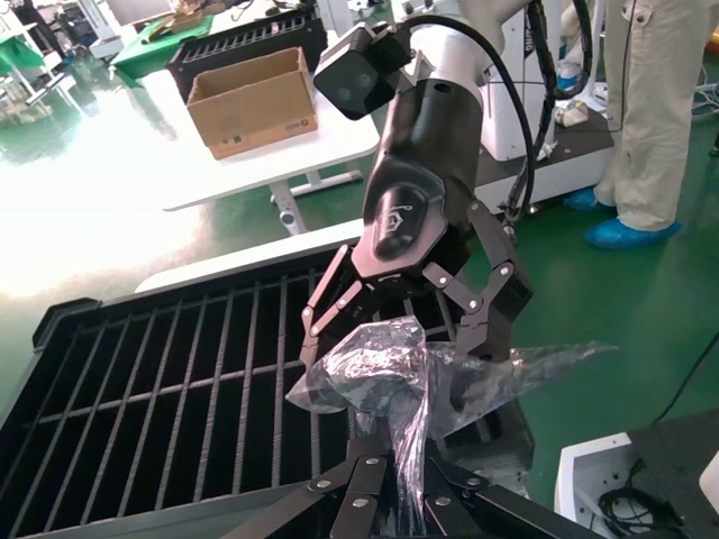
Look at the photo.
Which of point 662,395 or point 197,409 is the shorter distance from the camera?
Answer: Point 197,409
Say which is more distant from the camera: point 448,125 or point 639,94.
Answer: Point 639,94
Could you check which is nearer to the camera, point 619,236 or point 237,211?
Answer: Point 619,236
